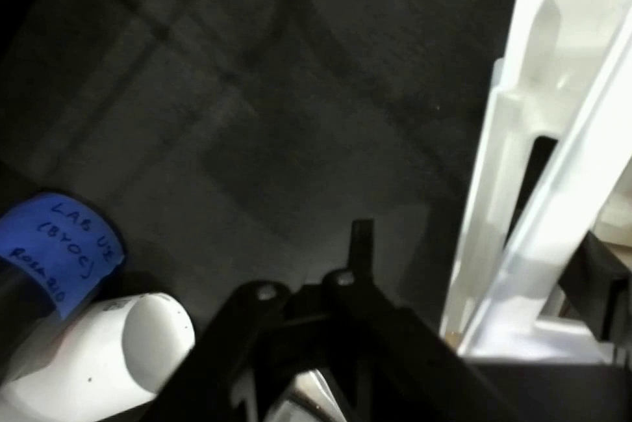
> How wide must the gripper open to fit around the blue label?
5.3 cm
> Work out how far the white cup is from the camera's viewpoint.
23.2 cm
